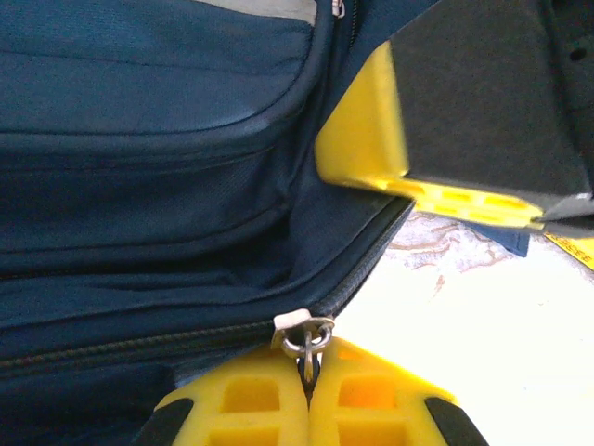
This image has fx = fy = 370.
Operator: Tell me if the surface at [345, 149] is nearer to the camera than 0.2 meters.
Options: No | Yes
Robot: Yes
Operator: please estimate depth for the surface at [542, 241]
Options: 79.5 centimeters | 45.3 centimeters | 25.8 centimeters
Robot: 25.8 centimeters
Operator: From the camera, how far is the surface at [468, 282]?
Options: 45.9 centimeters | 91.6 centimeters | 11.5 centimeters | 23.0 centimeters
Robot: 23.0 centimeters
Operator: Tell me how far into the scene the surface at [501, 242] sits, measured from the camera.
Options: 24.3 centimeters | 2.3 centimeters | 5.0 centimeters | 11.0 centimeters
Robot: 24.3 centimeters
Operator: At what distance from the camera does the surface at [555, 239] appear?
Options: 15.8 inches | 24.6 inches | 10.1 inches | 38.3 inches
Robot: 10.1 inches
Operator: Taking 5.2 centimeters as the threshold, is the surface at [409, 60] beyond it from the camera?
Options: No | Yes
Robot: Yes
